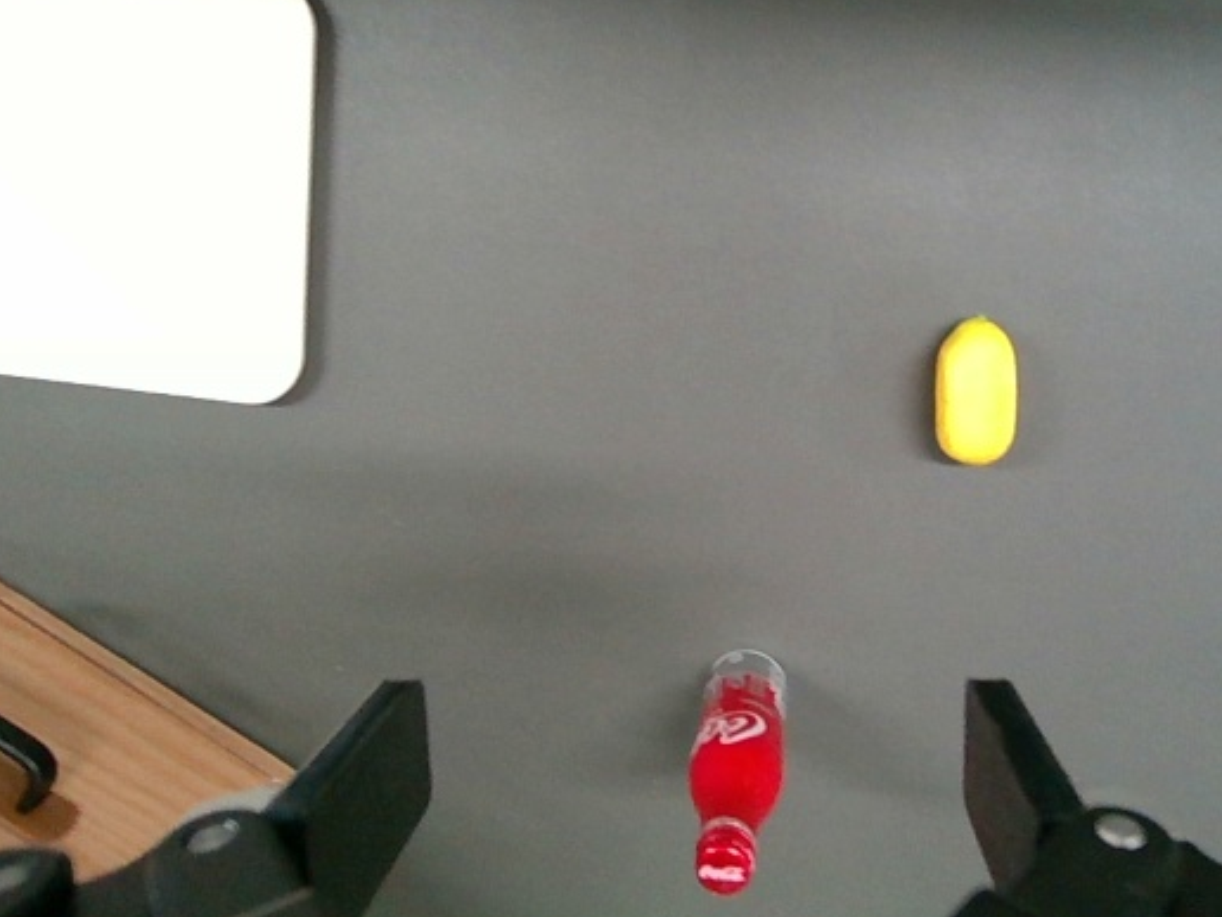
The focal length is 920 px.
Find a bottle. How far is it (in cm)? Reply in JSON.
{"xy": [737, 768], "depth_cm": 46.0}
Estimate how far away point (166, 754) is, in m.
0.581
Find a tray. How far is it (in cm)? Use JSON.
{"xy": [117, 171], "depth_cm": 55.0}
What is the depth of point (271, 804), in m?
0.109
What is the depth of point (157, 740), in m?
0.582
